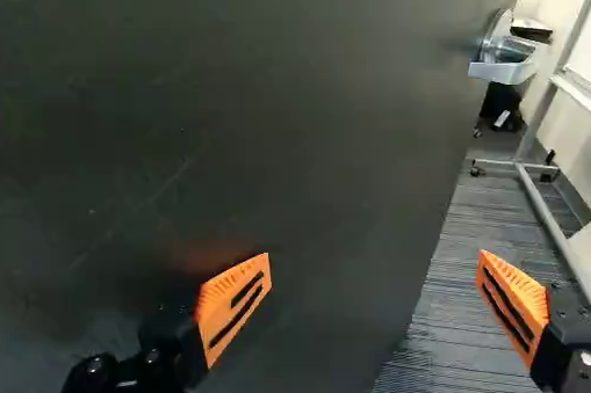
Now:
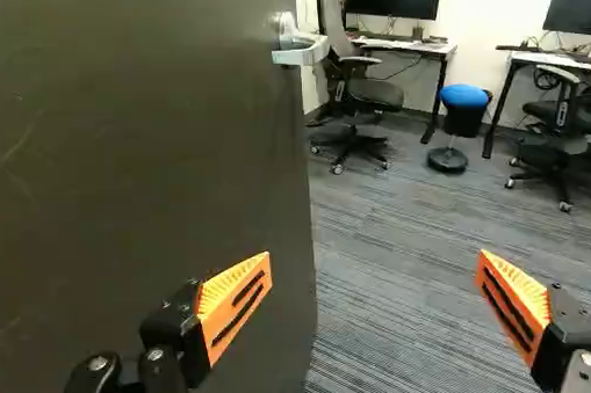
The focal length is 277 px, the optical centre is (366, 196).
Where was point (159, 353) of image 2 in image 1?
on the gripper
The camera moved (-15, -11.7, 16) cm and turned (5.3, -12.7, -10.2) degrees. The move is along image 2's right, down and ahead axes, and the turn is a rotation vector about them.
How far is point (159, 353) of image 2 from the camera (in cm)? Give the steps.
Same point in image 1: it moves with the camera, so can't triangulate
Estimated depth ≈ 10.4 cm
